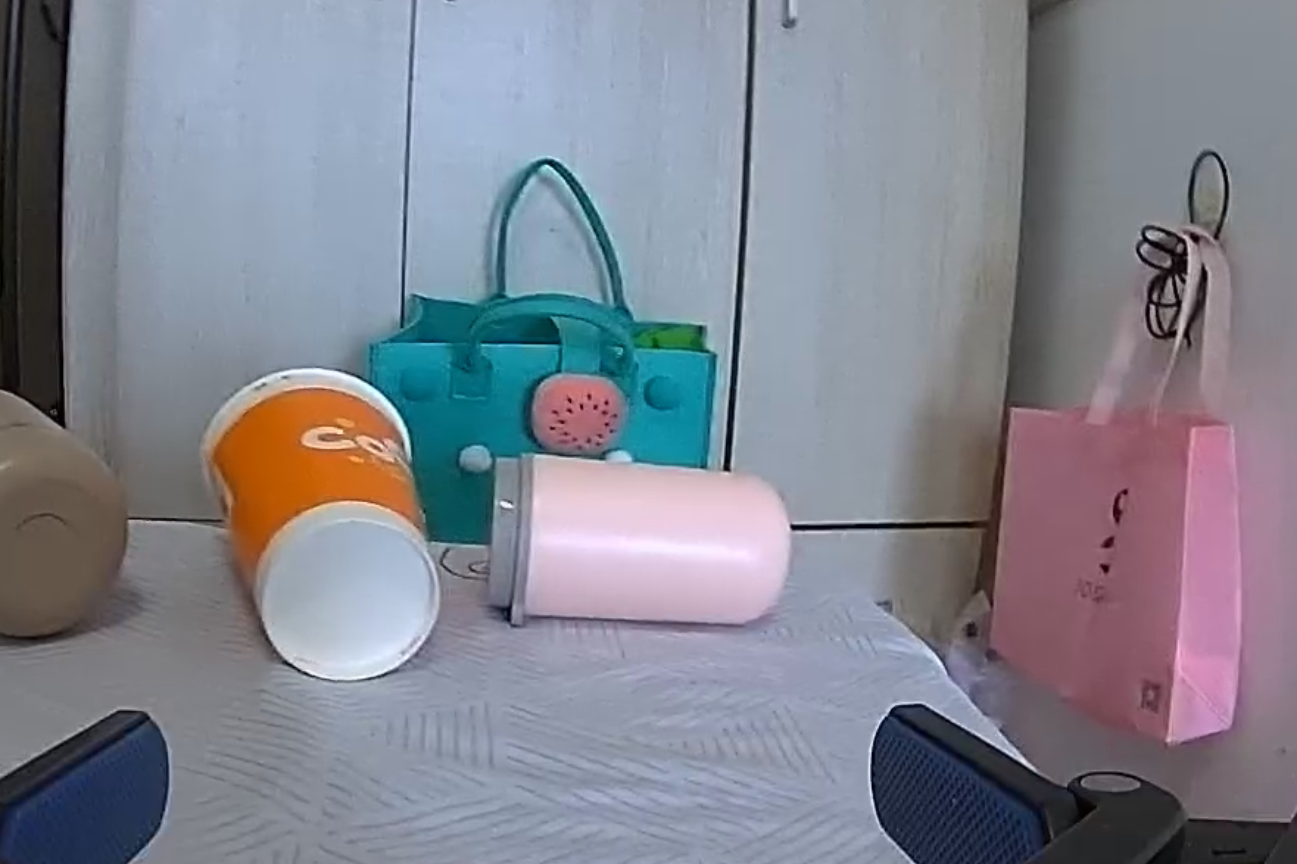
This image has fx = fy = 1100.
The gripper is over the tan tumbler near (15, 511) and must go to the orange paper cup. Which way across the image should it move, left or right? right
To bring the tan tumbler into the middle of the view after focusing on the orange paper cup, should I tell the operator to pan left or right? left
